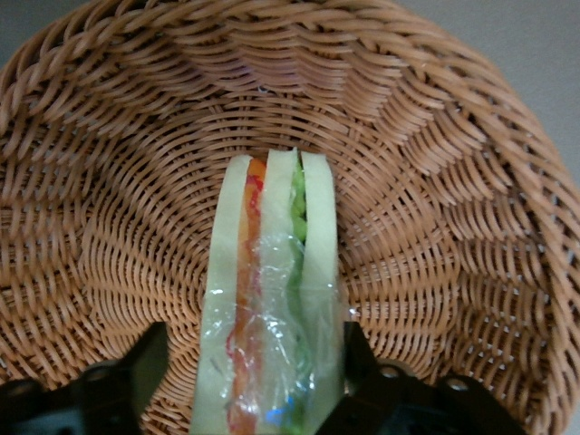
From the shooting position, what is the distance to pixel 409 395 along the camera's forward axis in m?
0.101

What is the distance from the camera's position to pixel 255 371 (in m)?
0.136

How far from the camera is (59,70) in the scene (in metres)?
0.138

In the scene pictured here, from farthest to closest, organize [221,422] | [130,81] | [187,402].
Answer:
1. [187,402]
2. [130,81]
3. [221,422]

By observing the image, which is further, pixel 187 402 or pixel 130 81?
pixel 187 402

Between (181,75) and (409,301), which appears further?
(409,301)

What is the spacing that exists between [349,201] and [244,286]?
0.072 meters

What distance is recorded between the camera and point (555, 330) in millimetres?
144

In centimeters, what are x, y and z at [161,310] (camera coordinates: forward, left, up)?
(21.4, 8.0, -5.4)

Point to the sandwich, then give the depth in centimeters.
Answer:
(272, 309), 14.1 centimeters

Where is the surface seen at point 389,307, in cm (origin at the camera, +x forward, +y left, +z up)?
(19.6, -5.4, -4.8)

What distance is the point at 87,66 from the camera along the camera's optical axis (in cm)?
14.1

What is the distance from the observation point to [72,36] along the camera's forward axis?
0.428 ft

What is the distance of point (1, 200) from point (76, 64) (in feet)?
0.253

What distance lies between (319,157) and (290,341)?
0.271ft

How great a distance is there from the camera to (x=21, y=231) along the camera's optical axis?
0.180 metres

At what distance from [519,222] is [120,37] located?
0.177m

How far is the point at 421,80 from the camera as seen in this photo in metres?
0.132
